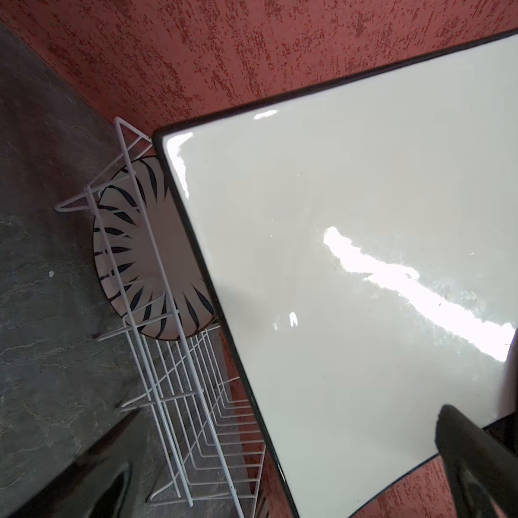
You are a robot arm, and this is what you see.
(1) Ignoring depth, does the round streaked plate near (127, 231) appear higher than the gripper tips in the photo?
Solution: Yes.
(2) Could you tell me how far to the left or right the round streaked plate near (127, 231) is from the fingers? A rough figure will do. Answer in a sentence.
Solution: To line the gripper up with the round streaked plate near (127, 231), it needs to move 0.20 metres to the left.
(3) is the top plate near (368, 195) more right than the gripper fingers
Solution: Yes.
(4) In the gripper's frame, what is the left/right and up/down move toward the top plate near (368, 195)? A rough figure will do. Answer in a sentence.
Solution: The gripper should go 0.04 metres to the right and 0.05 metres up.
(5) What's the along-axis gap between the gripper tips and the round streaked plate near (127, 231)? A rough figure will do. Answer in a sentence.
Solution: Projected onto the approach axis, the distance from the fingertips to the round streaked plate near (127, 231) comes to 0.28 metres.
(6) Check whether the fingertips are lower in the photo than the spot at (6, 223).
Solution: Yes.
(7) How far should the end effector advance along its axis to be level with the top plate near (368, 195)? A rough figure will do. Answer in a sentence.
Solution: Counting only the direction the gripper points, the top plate near (368, 195) is ahead of the jaw tips by 0.08 metres.
